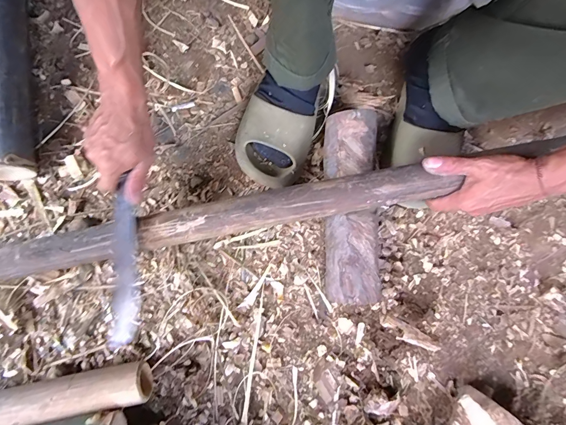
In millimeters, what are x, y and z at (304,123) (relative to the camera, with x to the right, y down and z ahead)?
(29, -130, 473)

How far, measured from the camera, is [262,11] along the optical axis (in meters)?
0.570

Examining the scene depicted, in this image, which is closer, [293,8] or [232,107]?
[293,8]

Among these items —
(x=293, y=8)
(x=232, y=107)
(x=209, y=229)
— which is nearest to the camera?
(x=293, y=8)

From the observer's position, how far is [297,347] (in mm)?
465

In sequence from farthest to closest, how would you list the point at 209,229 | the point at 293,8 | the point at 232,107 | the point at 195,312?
the point at 232,107, the point at 195,312, the point at 209,229, the point at 293,8

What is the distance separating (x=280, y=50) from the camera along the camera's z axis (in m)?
0.323

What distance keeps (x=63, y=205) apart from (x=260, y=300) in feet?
1.112

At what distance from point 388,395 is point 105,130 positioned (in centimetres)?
50.6

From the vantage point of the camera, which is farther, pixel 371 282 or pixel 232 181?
pixel 232 181

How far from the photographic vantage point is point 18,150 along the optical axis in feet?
1.434

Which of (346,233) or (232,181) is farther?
(232,181)

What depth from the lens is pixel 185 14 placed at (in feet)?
1.856

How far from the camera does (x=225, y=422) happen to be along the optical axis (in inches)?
17.12

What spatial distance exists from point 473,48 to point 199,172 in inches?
15.06

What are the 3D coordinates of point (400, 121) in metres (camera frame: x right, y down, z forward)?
(0.175, -0.137, 0.505)

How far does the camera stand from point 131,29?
325mm

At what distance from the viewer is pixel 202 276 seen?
46.3cm

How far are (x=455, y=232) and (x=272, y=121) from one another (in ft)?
1.063

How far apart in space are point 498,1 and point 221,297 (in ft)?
1.569

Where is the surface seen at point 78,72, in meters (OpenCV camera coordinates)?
(-0.358, -0.244, 0.524)

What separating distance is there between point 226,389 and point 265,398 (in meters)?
0.056

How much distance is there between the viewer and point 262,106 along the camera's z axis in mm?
473
